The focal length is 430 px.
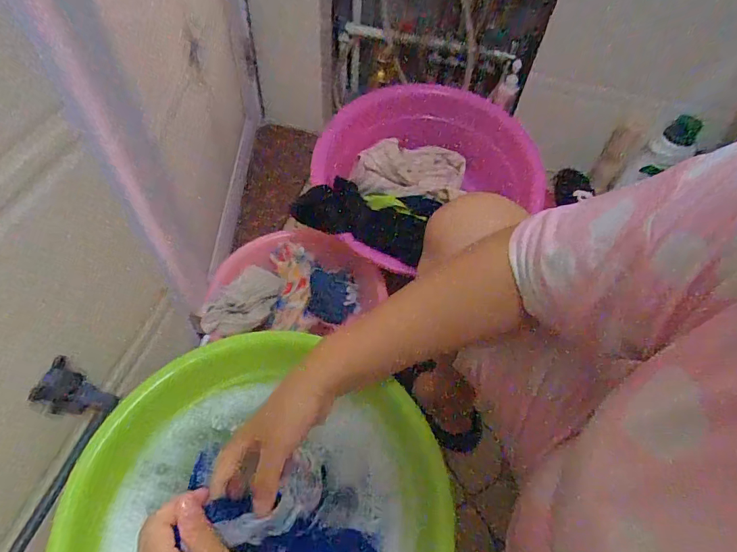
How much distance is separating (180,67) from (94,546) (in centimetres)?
54.7

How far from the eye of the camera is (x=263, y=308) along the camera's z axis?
814 millimetres

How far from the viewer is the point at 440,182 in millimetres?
870

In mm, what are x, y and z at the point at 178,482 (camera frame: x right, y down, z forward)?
(-194, 211, 442)

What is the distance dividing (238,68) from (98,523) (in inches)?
21.61

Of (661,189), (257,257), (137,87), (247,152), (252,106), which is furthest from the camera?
(257,257)

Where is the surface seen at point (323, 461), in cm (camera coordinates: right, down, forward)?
(-4.8, 20.1, 46.8)

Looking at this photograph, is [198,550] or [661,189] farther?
[198,550]

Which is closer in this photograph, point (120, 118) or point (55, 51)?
point (55, 51)

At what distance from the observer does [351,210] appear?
847 mm

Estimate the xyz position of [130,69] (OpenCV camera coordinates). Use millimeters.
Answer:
(-311, -271, 565)

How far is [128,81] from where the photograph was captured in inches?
22.66

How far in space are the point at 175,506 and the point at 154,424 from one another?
156 millimetres

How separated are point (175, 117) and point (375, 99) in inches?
13.99

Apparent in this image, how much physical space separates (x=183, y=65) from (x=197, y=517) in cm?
53.1

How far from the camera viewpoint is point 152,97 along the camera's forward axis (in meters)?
0.61

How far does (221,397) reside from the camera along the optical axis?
0.48 metres

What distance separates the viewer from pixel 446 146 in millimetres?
920

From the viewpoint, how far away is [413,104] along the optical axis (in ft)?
2.73

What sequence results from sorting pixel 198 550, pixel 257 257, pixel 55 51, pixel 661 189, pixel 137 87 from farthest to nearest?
pixel 257 257 > pixel 137 87 > pixel 55 51 > pixel 198 550 > pixel 661 189

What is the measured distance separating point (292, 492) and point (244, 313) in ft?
1.43

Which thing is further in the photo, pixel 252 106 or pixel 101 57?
pixel 252 106

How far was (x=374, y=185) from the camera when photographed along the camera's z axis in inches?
33.93
